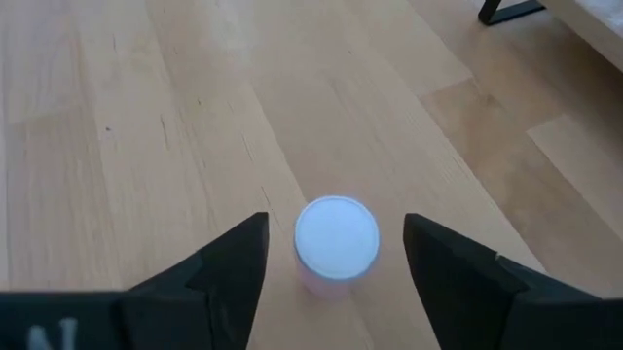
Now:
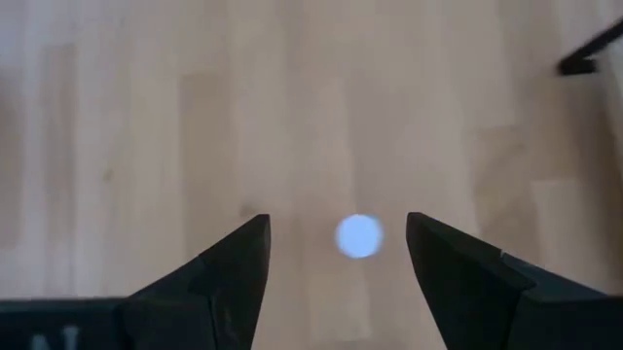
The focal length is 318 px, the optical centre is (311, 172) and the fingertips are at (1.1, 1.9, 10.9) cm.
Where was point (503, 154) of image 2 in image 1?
[473, 109]
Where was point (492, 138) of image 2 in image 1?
[451, 97]
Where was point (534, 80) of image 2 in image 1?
[463, 35]
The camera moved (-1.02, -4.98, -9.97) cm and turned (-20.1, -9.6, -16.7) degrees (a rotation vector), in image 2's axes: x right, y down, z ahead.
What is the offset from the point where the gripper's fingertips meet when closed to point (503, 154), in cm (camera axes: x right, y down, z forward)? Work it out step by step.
Match in image 1: (473, 109)
Lens distortion: small
With the camera's turn undone = (473, 109) rotated by (20.1, 9.6, 16.7) degrees = (607, 39)
Parallax in y = 39 − 154 = -115 px
Pixels from centre = 39 − 172 = -133 px
Depth = (focal length × move down − pixels from centre × move ahead) / parallax = (318 × (-4.98) − (-133) × (-9.97)) / (-115) = (-1583.64 − 1326.01) / (-115) = -2909.65 / (-115) = 25.3 cm
Right of the camera ≈ 15.5 cm
Down from the camera ≈ -1.5 cm
From the fingertips = (right, down, depth) − fingertips = (15.5, -1.5, 25.3) − (1.1, 1.9, 10.9) = (14.4, -3.4, 14.4) cm
Would the fingertips close on that exact spot? no
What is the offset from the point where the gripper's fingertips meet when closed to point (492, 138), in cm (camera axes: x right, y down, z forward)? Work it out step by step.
Match in image 1: (451, 97)
Lens distortion: small
With the camera's turn undone = (451, 97) rotated by (20.1, 9.6, 16.7) degrees = (587, 16)
Parallax in y = 16 − 138 = -122 px
Pixels from centre = 16 − 172 = -156 px
Depth = (focal length × move down − pixels from centre × move ahead) / parallax = (318 × (-4.98) − (-156) × (-9.97)) / (-122) = (-1583.64 − 1555.32) / (-122) = -3138.96 / (-122) = 25.7 cm
Right of the camera ≈ 14.8 cm
Down from the camera ≈ -2.8 cm
From the fingertips = (right, down, depth) − fingertips = (14.8, -2.8, 25.7) − (1.1, 1.9, 10.9) = (13.7, -4.7, 14.8) cm
Would the fingertips close on that exact spot? no
